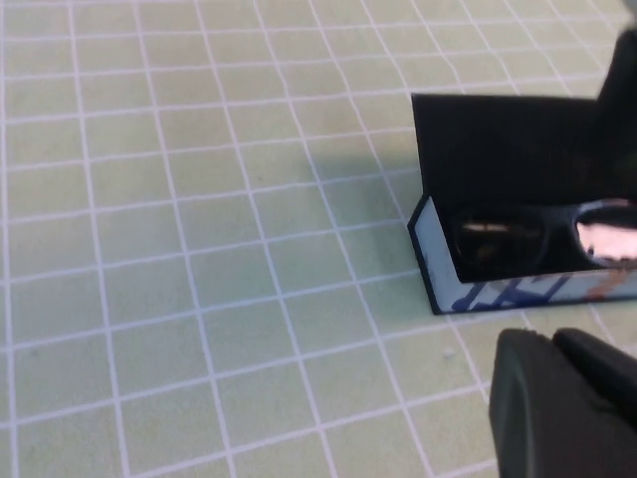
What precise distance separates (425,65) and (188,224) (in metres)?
0.246

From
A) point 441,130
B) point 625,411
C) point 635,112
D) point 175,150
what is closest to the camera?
point 625,411

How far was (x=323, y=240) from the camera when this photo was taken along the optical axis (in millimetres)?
378

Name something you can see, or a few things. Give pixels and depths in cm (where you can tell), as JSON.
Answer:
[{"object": "case", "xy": [498, 149], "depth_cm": 35.4}, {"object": "glasses", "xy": [518, 238]}]

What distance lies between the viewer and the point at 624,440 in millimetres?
72

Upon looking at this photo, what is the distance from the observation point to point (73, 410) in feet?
0.982

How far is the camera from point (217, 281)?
350 millimetres

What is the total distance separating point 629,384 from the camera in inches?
3.41

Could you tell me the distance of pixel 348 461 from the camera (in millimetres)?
306

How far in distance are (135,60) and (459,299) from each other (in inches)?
11.18

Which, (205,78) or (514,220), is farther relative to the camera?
(205,78)

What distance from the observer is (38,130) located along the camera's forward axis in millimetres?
388

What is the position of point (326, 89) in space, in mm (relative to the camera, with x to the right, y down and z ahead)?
(9, -120, 455)

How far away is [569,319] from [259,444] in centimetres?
20.7

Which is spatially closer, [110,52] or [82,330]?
[82,330]

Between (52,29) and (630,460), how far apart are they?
1.552 ft

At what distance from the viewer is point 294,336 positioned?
339mm

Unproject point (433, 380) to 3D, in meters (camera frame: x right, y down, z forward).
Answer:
(0.066, 0.075, 0.337)
